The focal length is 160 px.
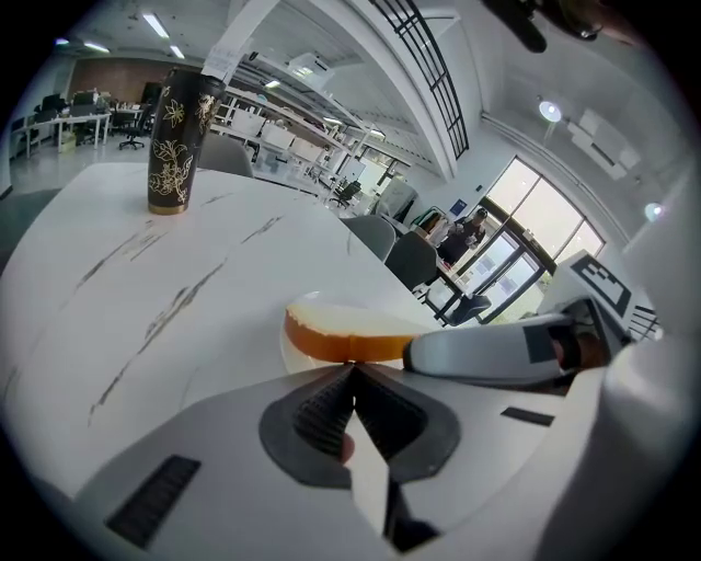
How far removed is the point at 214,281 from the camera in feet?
0.475

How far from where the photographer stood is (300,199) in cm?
47.0

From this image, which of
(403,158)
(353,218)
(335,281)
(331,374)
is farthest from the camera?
(403,158)

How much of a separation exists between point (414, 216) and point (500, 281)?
9.605 feet

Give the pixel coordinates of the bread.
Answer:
[351,335]

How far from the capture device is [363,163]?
4.868 meters

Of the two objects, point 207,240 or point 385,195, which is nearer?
point 207,240

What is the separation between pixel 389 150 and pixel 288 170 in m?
4.158

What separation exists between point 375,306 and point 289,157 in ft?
7.921

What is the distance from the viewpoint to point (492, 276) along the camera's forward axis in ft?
11.775

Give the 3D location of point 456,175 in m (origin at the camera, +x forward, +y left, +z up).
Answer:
(3.616, -2.873, 2.939)

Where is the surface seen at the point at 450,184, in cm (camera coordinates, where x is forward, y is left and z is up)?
(373.4, -271.9, 269.5)

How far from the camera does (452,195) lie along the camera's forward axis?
3.756 m

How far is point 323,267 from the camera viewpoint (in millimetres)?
274

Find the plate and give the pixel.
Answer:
(294, 351)

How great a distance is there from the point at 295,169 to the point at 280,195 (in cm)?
223.3

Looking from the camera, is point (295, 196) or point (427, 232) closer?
point (295, 196)

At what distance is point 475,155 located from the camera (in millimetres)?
3197

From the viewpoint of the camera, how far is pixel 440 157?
9.802ft
